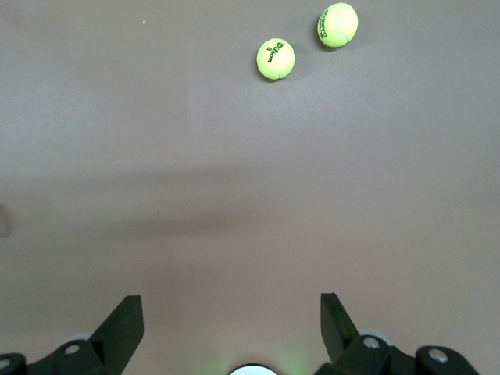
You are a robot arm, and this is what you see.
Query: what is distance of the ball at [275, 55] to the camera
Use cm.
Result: 51.8
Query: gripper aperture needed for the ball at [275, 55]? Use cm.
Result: 6.8
